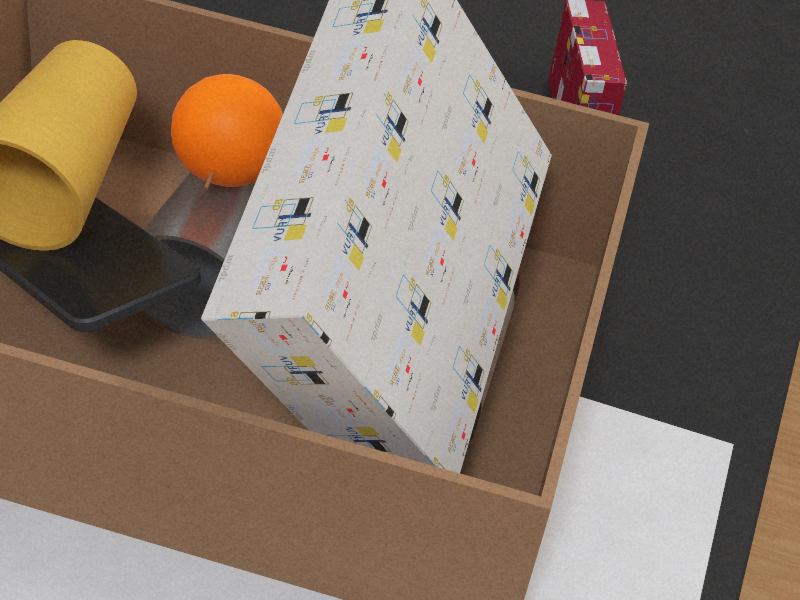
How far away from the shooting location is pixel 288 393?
0.760 meters

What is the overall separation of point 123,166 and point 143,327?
0.144m

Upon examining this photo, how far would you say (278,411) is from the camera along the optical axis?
2.959ft

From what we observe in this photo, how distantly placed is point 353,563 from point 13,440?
0.184 meters

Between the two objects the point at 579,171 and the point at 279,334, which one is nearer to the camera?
the point at 279,334

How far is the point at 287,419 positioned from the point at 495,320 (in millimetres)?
140

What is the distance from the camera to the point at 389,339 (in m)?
0.751

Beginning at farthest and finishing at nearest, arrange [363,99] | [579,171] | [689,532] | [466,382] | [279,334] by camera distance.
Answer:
[579,171] → [689,532] → [466,382] → [363,99] → [279,334]

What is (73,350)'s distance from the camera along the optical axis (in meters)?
0.917

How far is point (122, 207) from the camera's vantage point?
3.297 feet

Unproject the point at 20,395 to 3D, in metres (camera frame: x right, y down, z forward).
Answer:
(-0.187, 0.047, 0.775)

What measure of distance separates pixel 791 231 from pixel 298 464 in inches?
18.11

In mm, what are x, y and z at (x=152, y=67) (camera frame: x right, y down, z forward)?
(-157, -147, 1000)

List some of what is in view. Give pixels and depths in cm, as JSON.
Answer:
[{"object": "cup", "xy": [64, 134], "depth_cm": 83.0}]

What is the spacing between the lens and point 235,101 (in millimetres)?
878

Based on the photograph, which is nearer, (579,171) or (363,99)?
(363,99)

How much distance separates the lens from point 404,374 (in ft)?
2.498

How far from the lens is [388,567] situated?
792 mm
